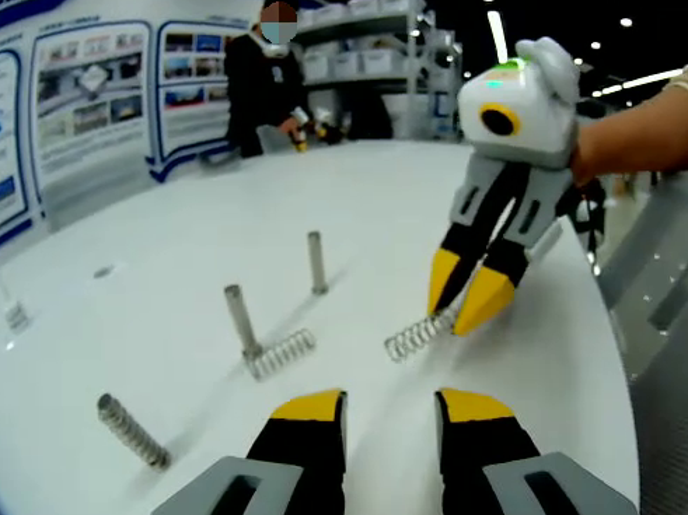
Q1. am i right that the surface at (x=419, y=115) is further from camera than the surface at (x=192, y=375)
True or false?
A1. True

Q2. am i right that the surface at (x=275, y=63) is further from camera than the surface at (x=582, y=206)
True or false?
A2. True

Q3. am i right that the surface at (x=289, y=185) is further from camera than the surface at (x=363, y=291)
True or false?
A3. True

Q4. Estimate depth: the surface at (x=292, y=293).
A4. 28.0 cm

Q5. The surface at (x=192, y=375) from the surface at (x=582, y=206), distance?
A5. 102.2 cm

